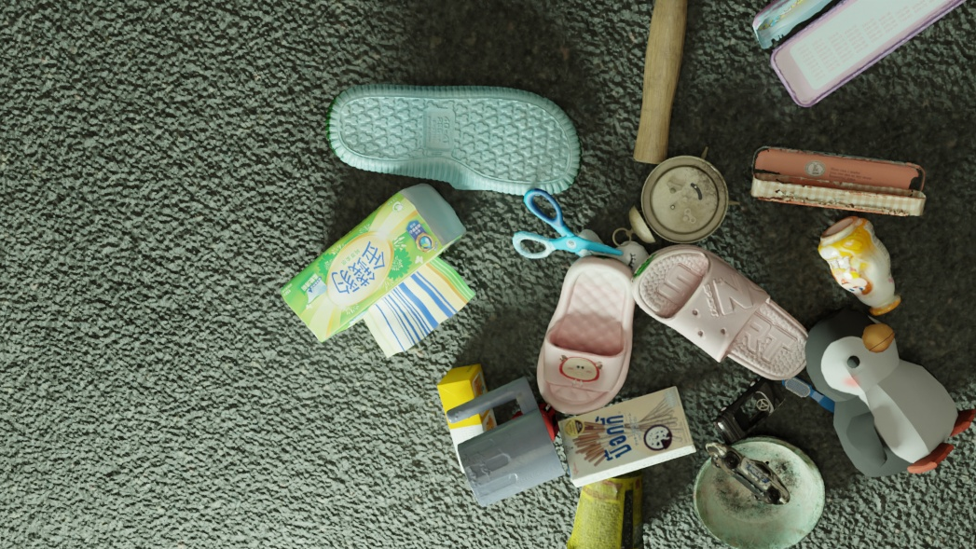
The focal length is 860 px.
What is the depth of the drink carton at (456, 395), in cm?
104.5
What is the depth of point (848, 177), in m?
0.890
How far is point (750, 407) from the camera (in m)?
0.981
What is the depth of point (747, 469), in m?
0.969
